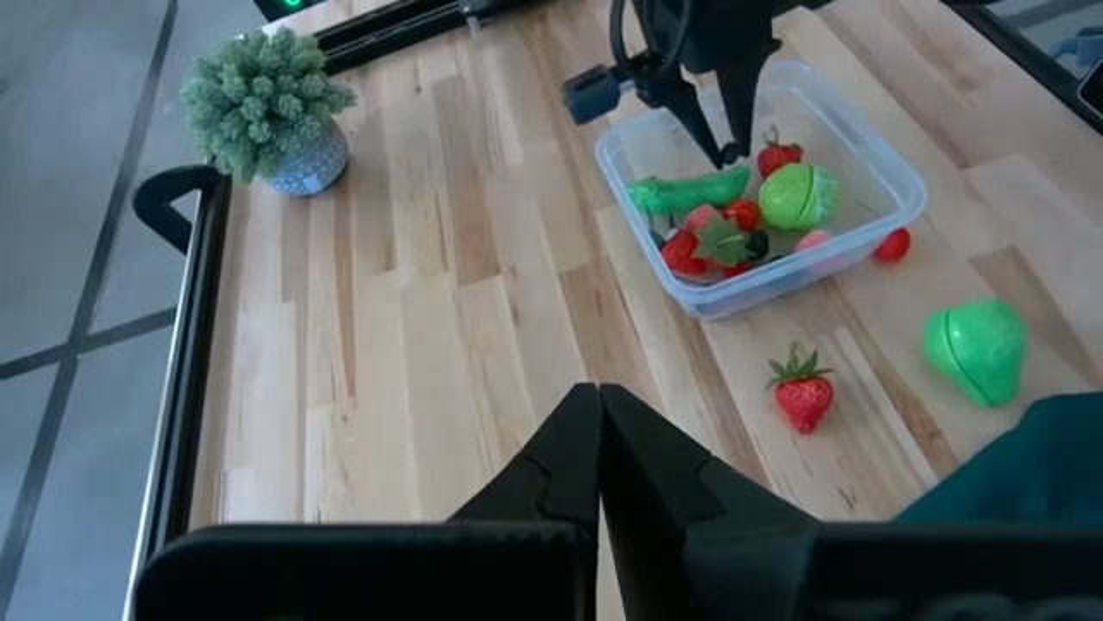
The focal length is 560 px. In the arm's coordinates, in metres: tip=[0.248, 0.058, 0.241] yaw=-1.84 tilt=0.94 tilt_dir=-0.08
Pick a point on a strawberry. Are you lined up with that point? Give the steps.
Strawberry: pixel (802, 387)
Going straight down, the gripper lands at: (687, 581)
Offset right in the image ≈ 0.082 m
Offset up in the image ≈ 0.100 m
Image right, in the arm's axes = (cos(yaw), sin(yaw)) = (cos(-1.84), sin(-1.84)) = (-0.266, -0.964)
Image up, in the arm's axes = (-sin(yaw), cos(yaw)) = (0.964, -0.266)
Move = offset right × image right + offset up × image up = 0.082 × (-0.266, -0.964) + 0.100 × (0.964, -0.266) = (0.075, -0.106) m
Goal = tip + move = (0.248, 0.058) + (0.075, -0.106) = (0.323, -0.048) m
Length of the move = √(0.075² + (-0.106)²) = 0.130 m
Lined up (within 0.02 m)? 0.130 ≥ 0.02, so no
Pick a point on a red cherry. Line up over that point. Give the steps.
Red cherry: pixel (886, 256)
Going straight down, the gripper lands at: (687, 581)
Offset right in the image ≈ 0.159 m
Offset up in the image ≈ 0.194 m
Image right, in the arm's axes = (cos(yaw), sin(yaw)) = (cos(-1.84), sin(-1.84)) = (-0.266, -0.964)
Image up, in the arm's axes = (-sin(yaw), cos(yaw)) = (0.964, -0.266)
Move = offset right × image right + offset up × image up = 0.159 × (-0.266, -0.964) + 0.194 × (0.964, -0.266) = (0.145, -0.205) m
Goal = tip + move = (0.248, 0.058) + (0.145, -0.205) = (0.393, -0.147) m
Length of the move = √(0.145² + (-0.205)²) = 0.251 m
Lined up already (within 0.02 m)? 0.251 ≥ 0.02, so no
